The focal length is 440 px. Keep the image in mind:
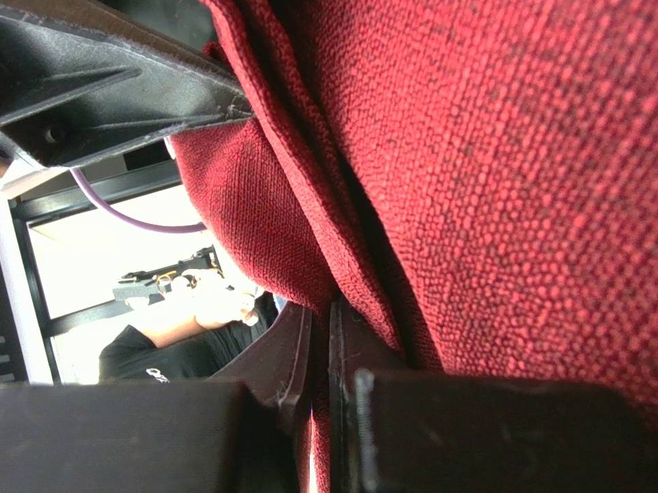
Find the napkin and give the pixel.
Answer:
(528, 174)

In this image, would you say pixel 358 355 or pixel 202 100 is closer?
pixel 358 355

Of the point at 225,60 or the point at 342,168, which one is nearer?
the point at 342,168

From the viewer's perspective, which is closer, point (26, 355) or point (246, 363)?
point (246, 363)

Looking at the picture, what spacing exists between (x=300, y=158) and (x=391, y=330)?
0.160 feet

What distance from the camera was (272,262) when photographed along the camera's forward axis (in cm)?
12.5

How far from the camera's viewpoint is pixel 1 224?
12.289 ft

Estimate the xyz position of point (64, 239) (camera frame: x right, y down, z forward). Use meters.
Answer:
(-2.329, -0.064, 3.831)

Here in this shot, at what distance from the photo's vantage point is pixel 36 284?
3796mm

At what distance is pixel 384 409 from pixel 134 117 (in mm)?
140

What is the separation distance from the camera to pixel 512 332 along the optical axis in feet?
0.29

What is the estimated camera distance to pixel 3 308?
3.56 metres

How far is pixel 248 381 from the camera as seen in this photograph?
7.4 centimetres

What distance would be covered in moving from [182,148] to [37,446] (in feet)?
0.41

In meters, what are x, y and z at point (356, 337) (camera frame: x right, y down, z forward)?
(0.006, 0.020, 0.097)

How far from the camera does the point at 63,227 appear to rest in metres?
3.86

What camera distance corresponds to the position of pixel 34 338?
366.8cm

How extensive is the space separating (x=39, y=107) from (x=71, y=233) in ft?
14.07
